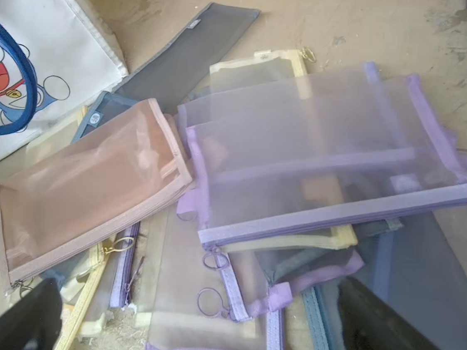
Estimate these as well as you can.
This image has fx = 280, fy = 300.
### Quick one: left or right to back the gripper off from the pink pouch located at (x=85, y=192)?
right

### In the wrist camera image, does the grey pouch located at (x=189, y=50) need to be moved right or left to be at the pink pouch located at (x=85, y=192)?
left

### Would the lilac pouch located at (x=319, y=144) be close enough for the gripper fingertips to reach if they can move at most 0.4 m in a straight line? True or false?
True.

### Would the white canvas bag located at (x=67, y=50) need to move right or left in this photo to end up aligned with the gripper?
right

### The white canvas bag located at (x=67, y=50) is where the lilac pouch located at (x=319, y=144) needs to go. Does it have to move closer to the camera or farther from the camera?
farther

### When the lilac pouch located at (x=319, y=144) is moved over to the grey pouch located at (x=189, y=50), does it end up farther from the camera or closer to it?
farther

